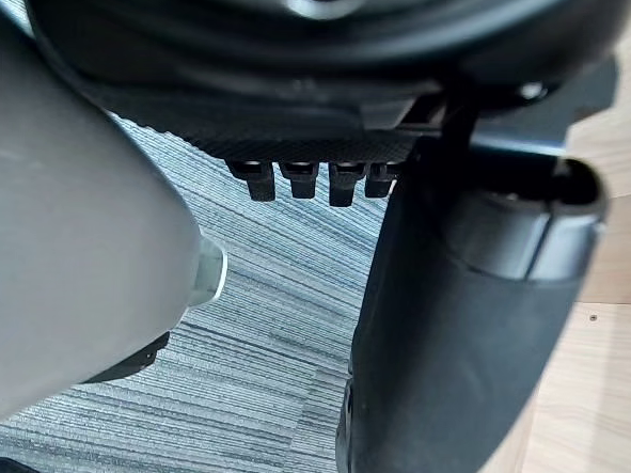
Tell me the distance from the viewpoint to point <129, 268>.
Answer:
3.2 inches
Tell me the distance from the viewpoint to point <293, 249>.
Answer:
21.1 inches
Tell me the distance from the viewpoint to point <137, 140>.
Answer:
18.2 inches
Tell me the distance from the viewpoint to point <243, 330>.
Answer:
19.2 inches
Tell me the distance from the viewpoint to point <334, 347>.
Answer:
21.5 inches
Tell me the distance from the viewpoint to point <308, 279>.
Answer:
21.3 inches
